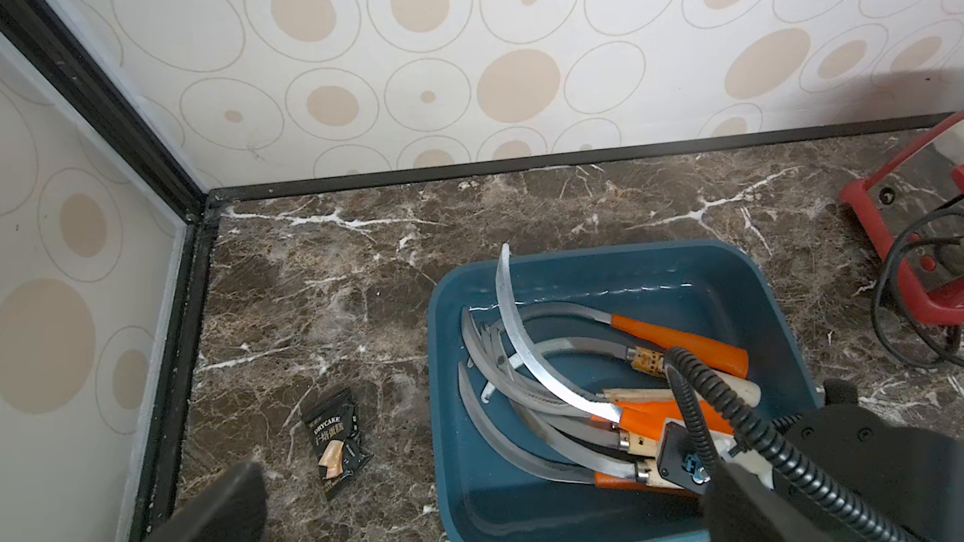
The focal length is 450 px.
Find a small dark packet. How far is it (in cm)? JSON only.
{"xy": [334, 420], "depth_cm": 43.1}
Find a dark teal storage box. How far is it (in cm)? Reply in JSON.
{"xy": [521, 520], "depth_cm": 40.7}
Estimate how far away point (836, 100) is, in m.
0.67
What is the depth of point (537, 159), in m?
0.64
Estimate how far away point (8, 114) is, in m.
0.37
